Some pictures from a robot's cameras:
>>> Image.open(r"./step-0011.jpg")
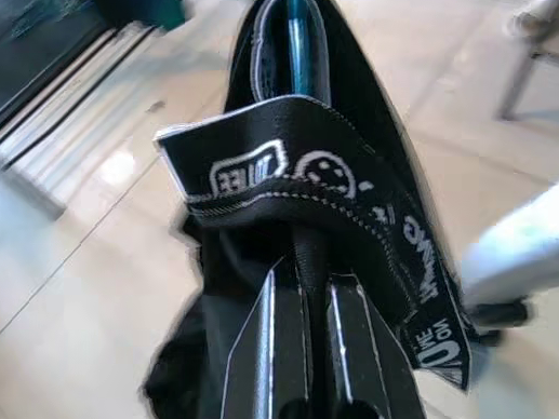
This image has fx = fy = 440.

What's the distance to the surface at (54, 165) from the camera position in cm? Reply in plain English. The surface at (54, 165) appears at a camera distance of 123.1cm.
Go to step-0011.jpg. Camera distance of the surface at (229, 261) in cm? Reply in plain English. The depth of the surface at (229, 261) is 11.9cm.
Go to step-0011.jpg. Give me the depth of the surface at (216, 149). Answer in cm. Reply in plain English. Looking through the camera, the surface at (216, 149) is about 10.5cm away.
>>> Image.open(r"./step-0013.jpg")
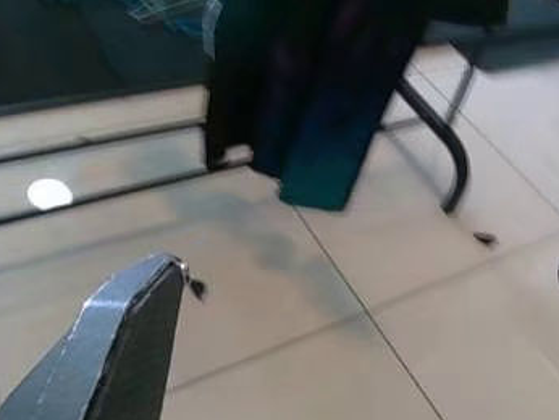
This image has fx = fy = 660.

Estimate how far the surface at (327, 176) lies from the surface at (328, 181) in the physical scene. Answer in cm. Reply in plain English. Measured point to point, the surface at (328, 181) and the surface at (327, 176) are 1.0cm apart.
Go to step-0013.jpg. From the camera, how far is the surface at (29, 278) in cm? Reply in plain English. The z-distance from the camera to the surface at (29, 278) is 95.1cm.
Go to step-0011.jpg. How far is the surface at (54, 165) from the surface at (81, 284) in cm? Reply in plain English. Between the surface at (54, 165) and the surface at (81, 284), the distance is 39.8cm.
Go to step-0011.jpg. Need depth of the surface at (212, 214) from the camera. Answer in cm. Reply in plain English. The camera sees the surface at (212, 214) at a depth of 11.1cm.
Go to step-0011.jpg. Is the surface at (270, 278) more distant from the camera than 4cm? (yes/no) Yes.
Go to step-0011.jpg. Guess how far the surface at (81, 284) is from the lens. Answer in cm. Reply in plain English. The depth of the surface at (81, 284) is 103.3cm.
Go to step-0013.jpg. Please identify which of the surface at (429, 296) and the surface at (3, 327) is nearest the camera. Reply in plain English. Out of the surface at (429, 296) and the surface at (3, 327), closest to the camera is the surface at (3, 327).
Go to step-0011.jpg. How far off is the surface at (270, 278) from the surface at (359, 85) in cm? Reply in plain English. The segment joining the surface at (359, 85) and the surface at (270, 278) has a length of 7.0cm.
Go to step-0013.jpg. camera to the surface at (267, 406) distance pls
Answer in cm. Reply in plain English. The surface at (267, 406) lies at roughly 90.6cm from the camera.
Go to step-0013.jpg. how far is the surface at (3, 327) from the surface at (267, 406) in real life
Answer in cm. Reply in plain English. The Euclidean distance from the surface at (267, 406) to the surface at (3, 327) measures 36.3cm.
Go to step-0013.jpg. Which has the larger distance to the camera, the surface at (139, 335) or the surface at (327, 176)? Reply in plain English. Seen from the camera, of the surface at (139, 335) and the surface at (327, 176) the further one is the surface at (327, 176).
